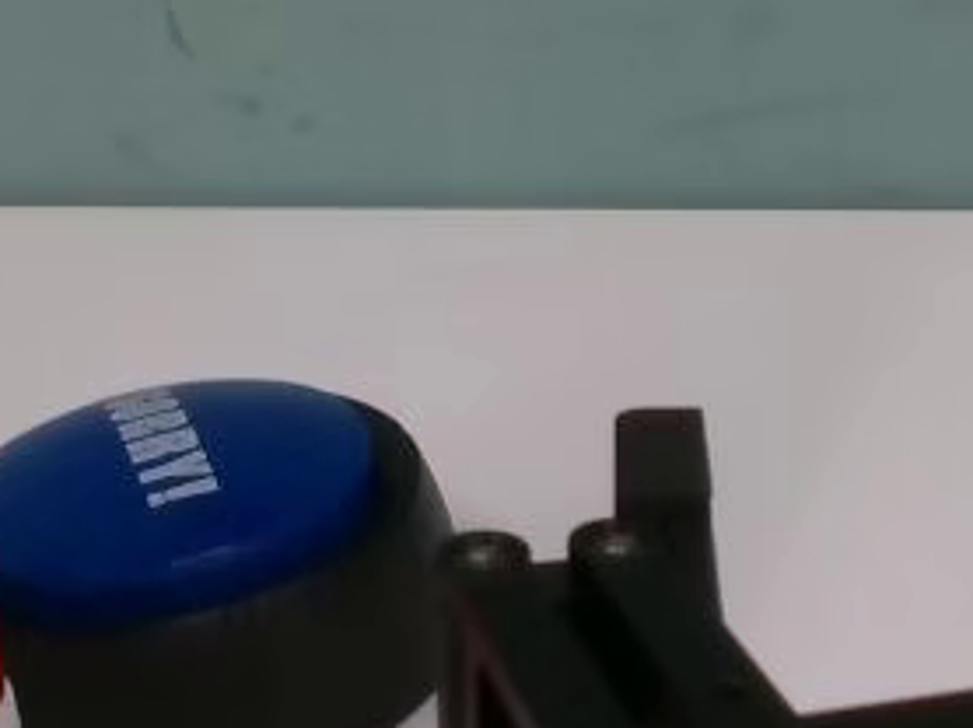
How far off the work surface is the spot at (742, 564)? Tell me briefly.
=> Its height is 0 cm.
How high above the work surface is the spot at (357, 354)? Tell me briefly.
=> It's 0 cm up.
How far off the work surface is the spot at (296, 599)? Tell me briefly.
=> It's 3 cm up.
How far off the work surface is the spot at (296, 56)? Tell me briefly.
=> It's 4 cm up.
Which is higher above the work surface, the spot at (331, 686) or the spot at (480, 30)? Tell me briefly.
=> It's the spot at (480, 30).
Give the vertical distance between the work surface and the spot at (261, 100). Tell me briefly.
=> Its height is 3 cm.
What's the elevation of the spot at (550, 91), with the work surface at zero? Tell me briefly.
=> Its height is 3 cm.
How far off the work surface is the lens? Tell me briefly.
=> The camera is at 18 cm.
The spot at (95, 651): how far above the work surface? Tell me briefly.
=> It's 3 cm up.
